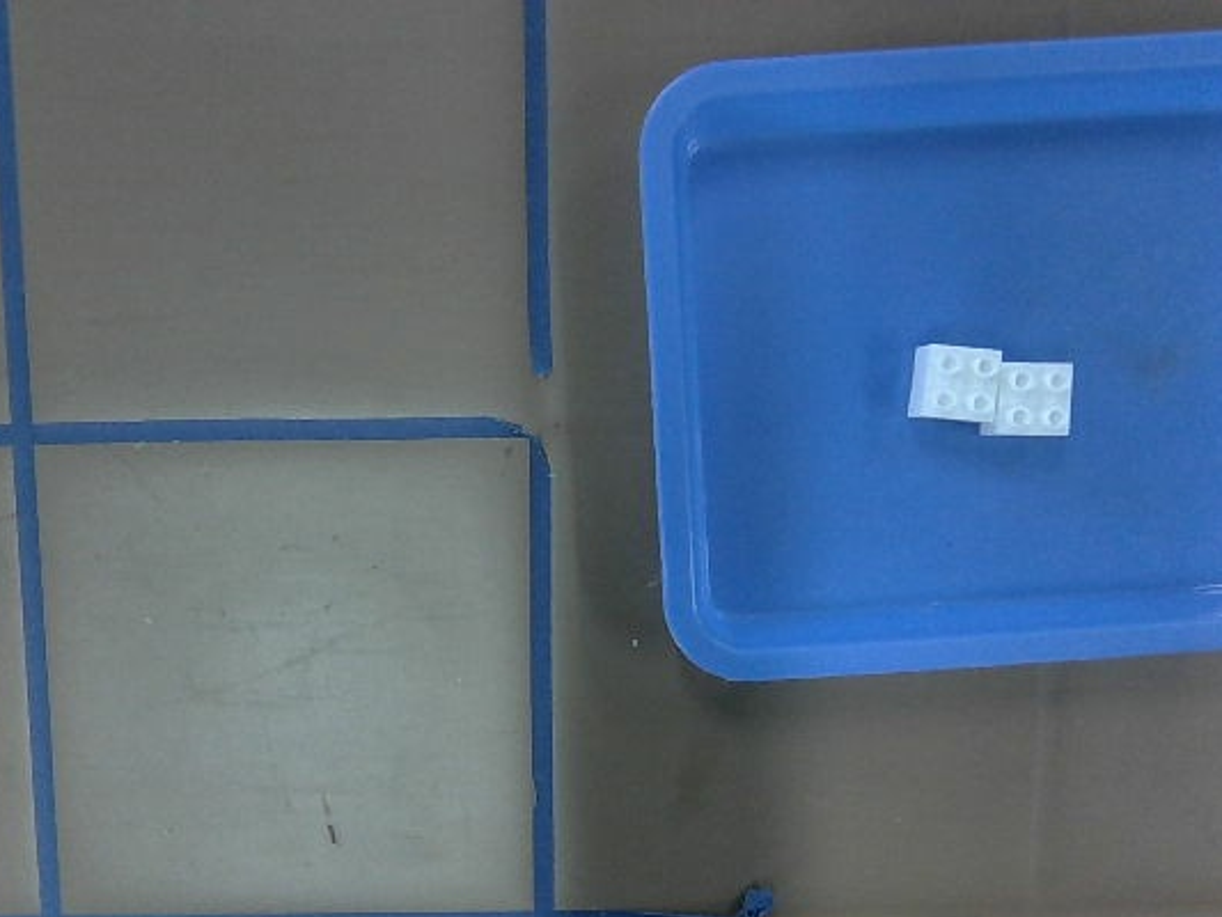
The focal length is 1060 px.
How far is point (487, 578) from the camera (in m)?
0.502
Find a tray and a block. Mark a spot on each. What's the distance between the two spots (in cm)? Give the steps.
Tray: pixel (1037, 200), depth ≈ 48.1 cm
Block: pixel (957, 379), depth ≈ 47.2 cm
Difference in the image plane ≈ 9.2 cm
Depth difference = 48.1 - 47.2 = 0.9 cm
Total distance = √(difference in the image plane² + depth difference²) = √(9.2² + 0.9²) = 9.2 cm
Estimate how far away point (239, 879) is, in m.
0.518
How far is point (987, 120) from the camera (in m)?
0.475
